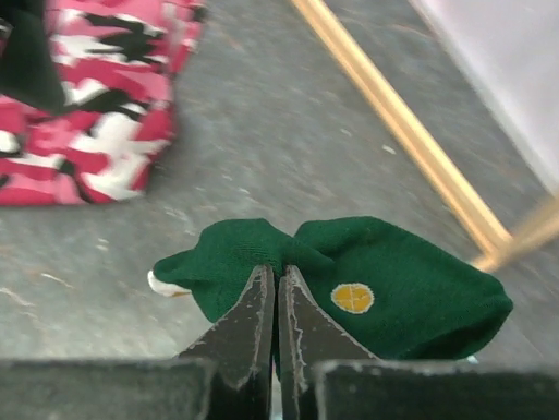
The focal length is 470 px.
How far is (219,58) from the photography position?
62.2 cm

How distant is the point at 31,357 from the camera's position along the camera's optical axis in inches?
17.31

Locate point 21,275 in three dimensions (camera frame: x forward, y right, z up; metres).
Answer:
(0.477, -0.262, -0.067)

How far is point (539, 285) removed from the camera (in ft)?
1.597

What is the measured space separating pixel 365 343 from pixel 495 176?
466 millimetres

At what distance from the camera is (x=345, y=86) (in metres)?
0.606

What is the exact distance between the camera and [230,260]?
162mm

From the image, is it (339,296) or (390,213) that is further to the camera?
(390,213)

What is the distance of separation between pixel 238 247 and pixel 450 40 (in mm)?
600

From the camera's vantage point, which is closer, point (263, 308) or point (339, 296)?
point (263, 308)

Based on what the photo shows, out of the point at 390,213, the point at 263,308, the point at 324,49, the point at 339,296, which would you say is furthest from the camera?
the point at 324,49

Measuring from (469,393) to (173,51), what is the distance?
2.086ft

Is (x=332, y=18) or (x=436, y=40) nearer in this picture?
(x=332, y=18)

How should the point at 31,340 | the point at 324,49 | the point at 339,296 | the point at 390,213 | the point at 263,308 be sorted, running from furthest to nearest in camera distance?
the point at 324,49 → the point at 390,213 → the point at 31,340 → the point at 339,296 → the point at 263,308

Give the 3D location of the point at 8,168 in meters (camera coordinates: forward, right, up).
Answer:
(0.504, -0.289, 0.044)

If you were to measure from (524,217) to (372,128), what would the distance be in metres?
0.202

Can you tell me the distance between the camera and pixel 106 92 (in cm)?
54.2

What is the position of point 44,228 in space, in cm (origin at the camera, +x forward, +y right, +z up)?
(50.2, -25.1, -2.0)

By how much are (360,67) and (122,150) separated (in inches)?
11.53

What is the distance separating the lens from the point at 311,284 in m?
0.160

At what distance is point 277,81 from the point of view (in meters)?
0.607

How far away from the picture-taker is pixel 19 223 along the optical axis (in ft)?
1.654

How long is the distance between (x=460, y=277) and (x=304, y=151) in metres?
0.404
